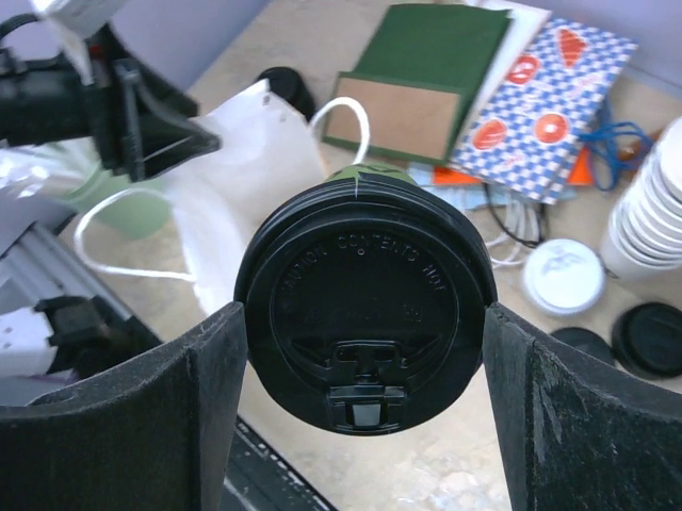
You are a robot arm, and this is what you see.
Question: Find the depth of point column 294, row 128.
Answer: approximately 46.3 cm

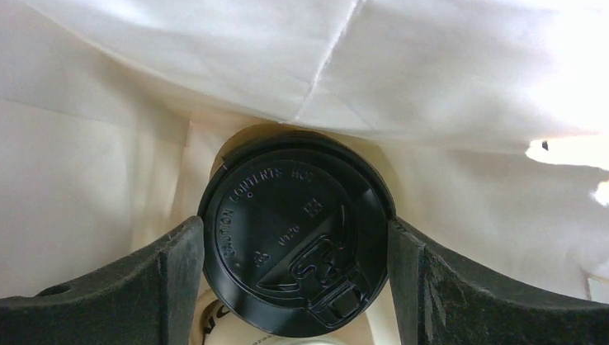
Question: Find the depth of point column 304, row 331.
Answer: approximately 15.4 cm

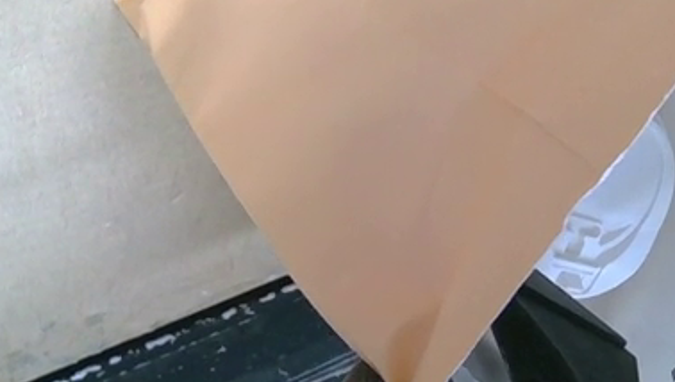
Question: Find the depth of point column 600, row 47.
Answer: approximately 13.1 cm

